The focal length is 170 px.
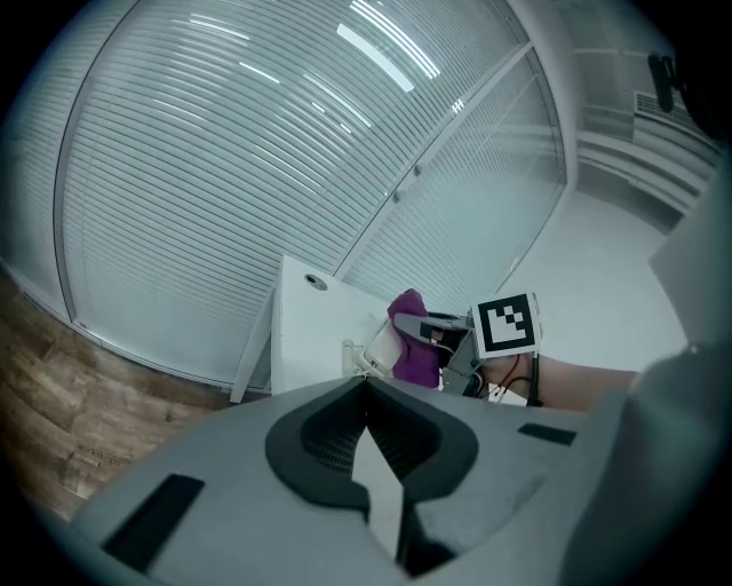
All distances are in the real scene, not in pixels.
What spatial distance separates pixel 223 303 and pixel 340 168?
545 millimetres

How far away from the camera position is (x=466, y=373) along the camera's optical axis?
0.17m

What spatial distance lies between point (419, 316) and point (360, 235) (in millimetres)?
356

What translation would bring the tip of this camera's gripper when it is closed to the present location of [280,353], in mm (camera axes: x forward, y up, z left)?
(87, -22, 115)

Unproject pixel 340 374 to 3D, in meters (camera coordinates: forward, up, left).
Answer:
(0.227, -0.115, 0.037)

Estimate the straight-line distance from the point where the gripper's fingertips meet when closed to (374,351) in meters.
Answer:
0.15

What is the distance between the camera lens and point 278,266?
482 millimetres

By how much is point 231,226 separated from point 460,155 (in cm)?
77.5

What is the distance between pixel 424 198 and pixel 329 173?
0.33 m

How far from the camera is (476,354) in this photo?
0.17 metres

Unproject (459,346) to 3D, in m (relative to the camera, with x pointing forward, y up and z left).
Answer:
(0.178, -0.061, -0.105)

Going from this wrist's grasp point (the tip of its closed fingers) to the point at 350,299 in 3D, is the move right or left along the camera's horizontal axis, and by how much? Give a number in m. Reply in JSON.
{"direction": "left", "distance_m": 0.053}

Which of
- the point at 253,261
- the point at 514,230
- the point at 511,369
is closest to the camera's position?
the point at 511,369

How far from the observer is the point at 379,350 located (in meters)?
0.26

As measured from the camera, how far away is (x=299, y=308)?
299 millimetres

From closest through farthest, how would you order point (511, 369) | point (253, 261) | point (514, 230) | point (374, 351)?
1. point (511, 369)
2. point (374, 351)
3. point (253, 261)
4. point (514, 230)

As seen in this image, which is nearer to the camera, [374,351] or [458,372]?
[458,372]

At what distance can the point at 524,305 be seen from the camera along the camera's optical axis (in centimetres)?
14.0

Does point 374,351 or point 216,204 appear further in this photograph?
point 216,204

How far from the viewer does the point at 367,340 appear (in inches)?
14.04

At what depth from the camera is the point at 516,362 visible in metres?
0.16

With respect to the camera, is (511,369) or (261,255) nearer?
(511,369)

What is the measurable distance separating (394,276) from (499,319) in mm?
541

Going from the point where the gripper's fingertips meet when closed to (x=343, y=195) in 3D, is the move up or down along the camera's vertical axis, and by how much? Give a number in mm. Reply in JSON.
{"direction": "up", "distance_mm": 328}

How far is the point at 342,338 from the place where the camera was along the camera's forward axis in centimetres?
30.9

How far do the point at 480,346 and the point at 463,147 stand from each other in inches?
27.59

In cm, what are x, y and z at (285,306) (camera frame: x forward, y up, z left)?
(27.8, -2.3, 13.8)
